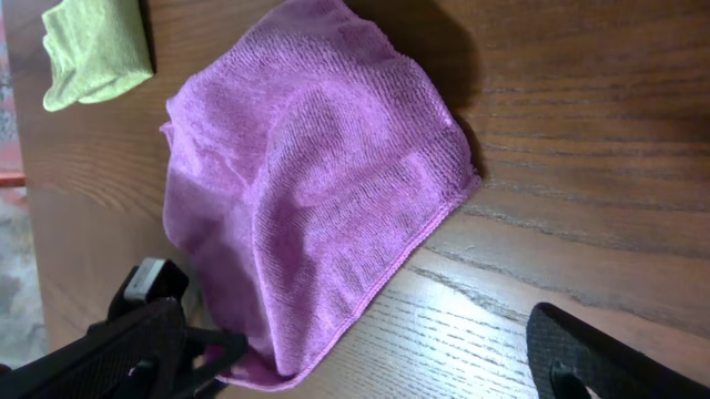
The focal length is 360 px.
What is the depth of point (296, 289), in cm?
23.8
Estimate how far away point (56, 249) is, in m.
0.660
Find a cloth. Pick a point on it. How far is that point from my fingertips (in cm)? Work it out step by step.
Where the fingertips would meet: pixel (351, 330), depth ≈ 9.5 cm
Cloth: pixel (322, 173), depth ≈ 19.5 cm
Ahead = object depth - fingertip depth = 19.5 - 9.5 = 10.0 cm
Right of the fingertips ≈ -1.6 cm
Down from the fingertips ≈ -4.8 cm
Straight-line distance = √(ahead² + right² + down²) = √(10.0² + (-1.6)² + (-4.8)²) = 11.2 cm
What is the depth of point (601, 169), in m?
0.138
